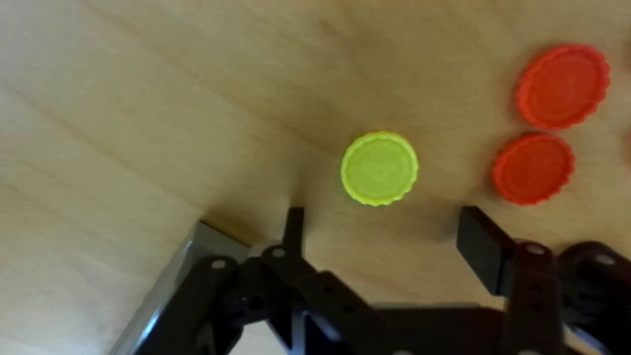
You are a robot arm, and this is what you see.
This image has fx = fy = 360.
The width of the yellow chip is 3.2 cm.
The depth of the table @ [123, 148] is 15.2 cm.
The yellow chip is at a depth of 14.9 cm.
